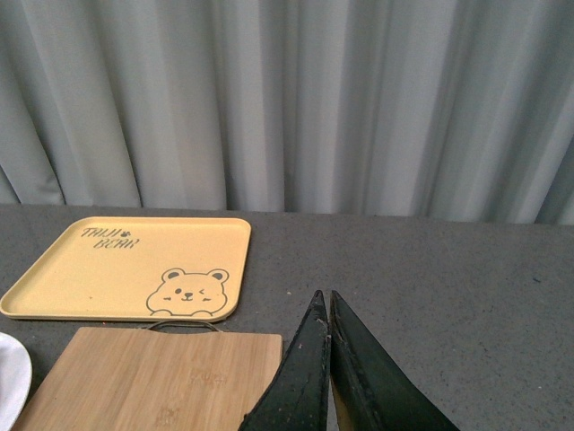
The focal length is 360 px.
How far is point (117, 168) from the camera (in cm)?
61.7
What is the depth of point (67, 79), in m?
0.517
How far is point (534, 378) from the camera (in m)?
0.370
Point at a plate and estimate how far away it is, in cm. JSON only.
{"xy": [14, 359], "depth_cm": 35.9}
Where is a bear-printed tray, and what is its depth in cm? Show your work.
Location: (112, 268)
Edge pixels: (29, 269), (243, 269)
Apparent span = 243 − 29 = 214 px
Actual span ≈ 30.5 cm
Depth = focal length × actual span ÷ apparent span = 360 × 30.5 ÷ 214 = 51.3 cm
